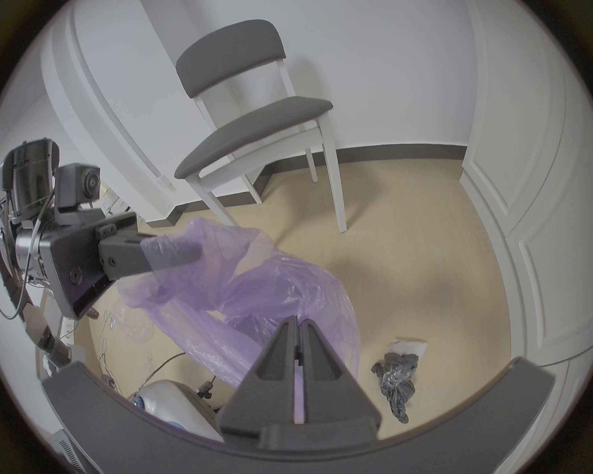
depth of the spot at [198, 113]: 48 centimetres
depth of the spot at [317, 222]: 66 centimetres
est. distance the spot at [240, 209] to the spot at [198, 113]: 55 centimetres
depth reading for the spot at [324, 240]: 60 centimetres
